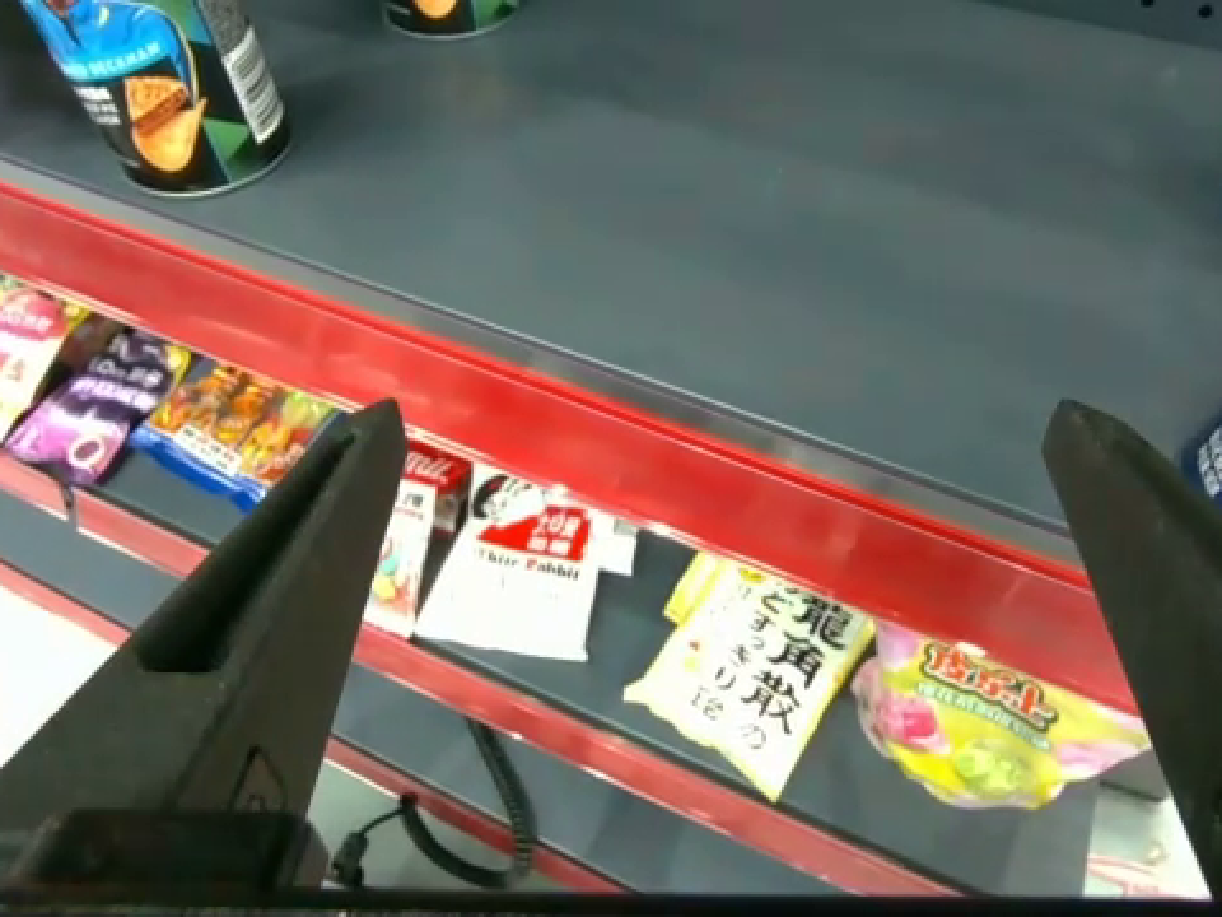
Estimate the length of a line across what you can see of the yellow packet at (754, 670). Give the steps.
True span ≈ 12.2 cm
Opposite edges: (679, 626), (824, 711)
Span in pixels = √((824 − 679)² + (711 − 626)²) = 168 px
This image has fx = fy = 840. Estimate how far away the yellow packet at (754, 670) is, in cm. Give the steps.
Distance from the camera = focal length × true span / span in pixels = 840 × 12.2 / 168 = 61.0 cm
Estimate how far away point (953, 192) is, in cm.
32.6
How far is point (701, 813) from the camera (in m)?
0.614
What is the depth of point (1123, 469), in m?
0.106
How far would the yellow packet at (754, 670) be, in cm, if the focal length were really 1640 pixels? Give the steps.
Distance from the camera = focal length × true span / span in pixels = 1640 × 12.2 / 168 = 119.1 cm
